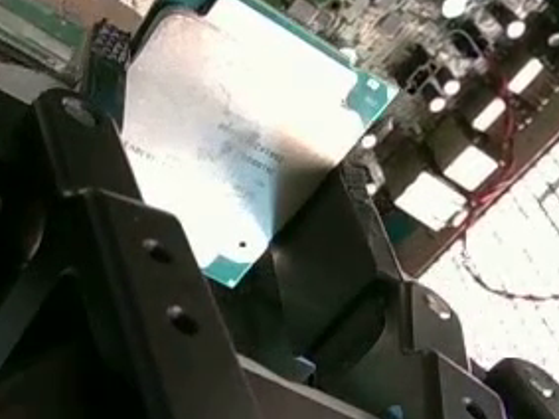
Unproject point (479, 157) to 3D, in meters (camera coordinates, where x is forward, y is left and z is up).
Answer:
(0.307, -0.073, 0.019)

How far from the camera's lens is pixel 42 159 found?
10.3 cm

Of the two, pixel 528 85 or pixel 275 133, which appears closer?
pixel 275 133

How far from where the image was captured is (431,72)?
0.314m

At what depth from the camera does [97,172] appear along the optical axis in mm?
103

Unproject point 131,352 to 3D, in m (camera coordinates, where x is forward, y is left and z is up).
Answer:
(0.075, 0.015, -0.014)

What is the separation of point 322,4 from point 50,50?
0.102 m

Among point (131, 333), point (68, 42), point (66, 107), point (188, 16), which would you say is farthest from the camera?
point (68, 42)

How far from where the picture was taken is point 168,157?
5.97 inches

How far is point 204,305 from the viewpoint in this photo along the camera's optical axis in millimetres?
88

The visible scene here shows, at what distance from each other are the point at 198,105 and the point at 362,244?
3.9 cm

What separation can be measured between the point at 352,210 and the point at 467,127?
174 millimetres

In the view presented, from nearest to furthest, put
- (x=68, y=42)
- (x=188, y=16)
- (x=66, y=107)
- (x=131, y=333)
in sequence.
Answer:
(x=131, y=333), (x=66, y=107), (x=188, y=16), (x=68, y=42)

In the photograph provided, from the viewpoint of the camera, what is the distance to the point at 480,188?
0.313 m

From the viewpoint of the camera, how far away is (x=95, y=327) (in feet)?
0.269

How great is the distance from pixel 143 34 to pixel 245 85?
21 mm

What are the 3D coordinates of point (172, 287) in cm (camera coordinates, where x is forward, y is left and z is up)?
(8.7, 1.2, -0.9)

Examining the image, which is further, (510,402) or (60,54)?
(60,54)

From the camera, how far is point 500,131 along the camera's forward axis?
0.314 m

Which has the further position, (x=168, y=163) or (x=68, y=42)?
(x=68, y=42)

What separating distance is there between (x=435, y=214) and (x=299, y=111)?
0.577ft

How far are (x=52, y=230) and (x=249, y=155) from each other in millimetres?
63

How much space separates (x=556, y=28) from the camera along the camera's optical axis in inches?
12.26
